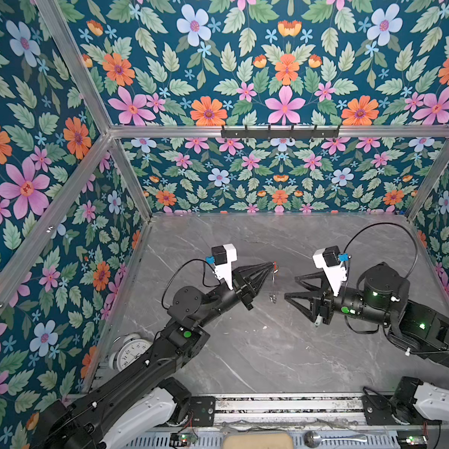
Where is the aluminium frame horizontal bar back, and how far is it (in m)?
(116, 133), 0.945 m
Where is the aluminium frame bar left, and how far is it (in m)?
(10, 283), 0.580 m
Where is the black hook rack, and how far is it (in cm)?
(293, 133), 94.0 cm
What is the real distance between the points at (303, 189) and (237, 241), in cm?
35.7
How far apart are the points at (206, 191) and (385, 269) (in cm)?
86.7
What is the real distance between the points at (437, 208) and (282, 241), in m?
0.627
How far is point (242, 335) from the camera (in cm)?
89.6
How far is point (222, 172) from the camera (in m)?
1.109
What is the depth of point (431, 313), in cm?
48.9
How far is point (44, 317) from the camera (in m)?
0.718
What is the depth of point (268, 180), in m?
1.134
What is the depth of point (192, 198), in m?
1.202
